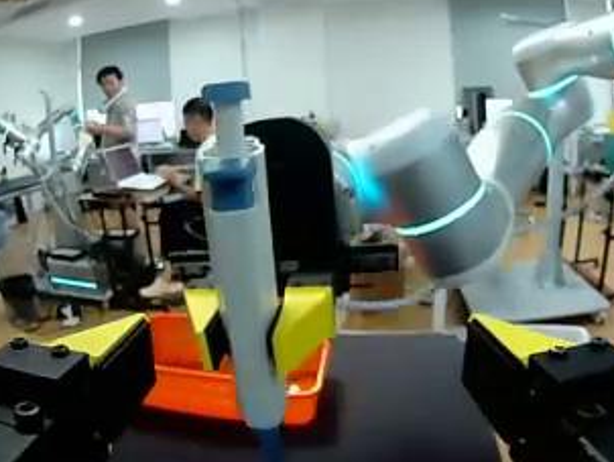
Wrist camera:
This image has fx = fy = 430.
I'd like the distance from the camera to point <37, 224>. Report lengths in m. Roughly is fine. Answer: Depth: 4.50m.
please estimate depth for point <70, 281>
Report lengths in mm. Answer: Roughly 2525mm from the viewpoint.
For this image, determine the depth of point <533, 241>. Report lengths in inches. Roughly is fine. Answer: 130in.
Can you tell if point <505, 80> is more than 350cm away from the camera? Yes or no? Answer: yes
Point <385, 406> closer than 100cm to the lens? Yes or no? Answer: yes
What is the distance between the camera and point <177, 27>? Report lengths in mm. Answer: About 5200mm.
